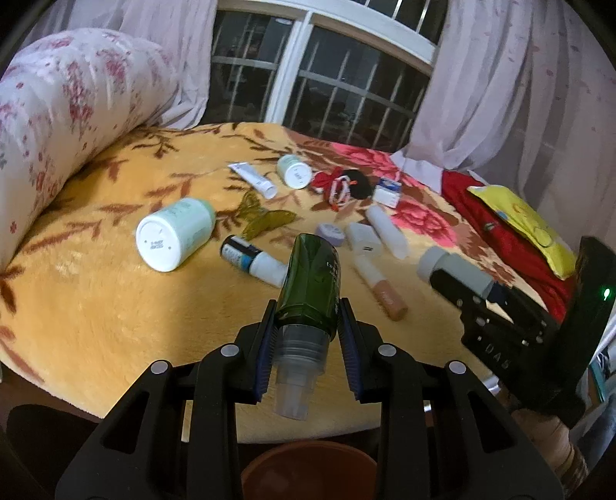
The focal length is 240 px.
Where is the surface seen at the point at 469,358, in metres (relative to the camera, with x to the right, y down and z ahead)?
(0.153, 0.104, 0.172)

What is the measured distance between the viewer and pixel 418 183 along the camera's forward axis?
63.9 cm

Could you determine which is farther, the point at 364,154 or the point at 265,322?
the point at 364,154

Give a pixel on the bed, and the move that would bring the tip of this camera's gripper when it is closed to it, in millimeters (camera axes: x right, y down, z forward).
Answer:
[116, 308], offset (-129, 4, -15)

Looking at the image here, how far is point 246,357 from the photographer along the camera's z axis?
7.6cm

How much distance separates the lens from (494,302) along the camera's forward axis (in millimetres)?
157

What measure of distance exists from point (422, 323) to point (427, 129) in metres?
0.613

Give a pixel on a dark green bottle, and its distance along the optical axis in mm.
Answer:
(312, 283), 117 mm

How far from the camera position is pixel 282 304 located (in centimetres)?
10.9

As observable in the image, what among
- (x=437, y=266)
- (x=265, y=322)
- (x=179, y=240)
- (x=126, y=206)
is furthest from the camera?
(x=126, y=206)

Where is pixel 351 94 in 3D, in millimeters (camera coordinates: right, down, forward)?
(142, -531, 674)

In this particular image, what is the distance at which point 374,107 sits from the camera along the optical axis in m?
0.714

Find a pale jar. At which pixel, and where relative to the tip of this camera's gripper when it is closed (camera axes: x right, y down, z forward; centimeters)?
(449, 265), offset (11.0, -2.2, 3.4)

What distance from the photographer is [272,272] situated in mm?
184

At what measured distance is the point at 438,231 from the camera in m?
0.451

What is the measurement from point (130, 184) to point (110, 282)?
0.196m

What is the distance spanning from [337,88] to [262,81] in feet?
0.812

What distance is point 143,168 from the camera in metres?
0.281

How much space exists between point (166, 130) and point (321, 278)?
22.58 inches

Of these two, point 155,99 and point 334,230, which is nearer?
point 334,230
